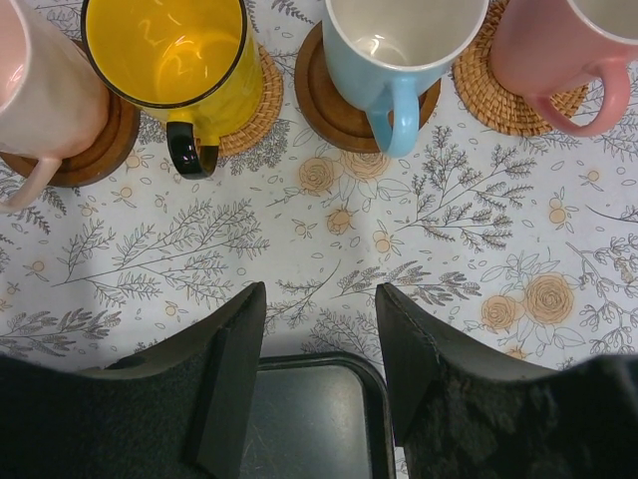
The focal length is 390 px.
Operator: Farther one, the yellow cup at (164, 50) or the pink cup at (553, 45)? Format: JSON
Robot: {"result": "yellow cup"}
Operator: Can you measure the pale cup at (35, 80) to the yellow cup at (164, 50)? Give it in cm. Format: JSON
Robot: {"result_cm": 9.5}
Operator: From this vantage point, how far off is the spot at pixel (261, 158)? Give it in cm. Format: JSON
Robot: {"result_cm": 29.8}
